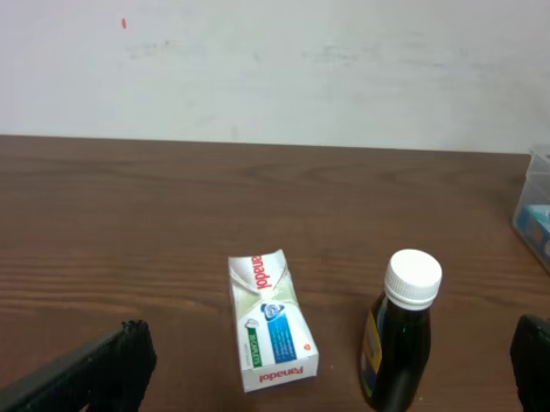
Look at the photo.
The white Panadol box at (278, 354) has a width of 2 inches.
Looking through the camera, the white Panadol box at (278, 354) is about 10 inches away.
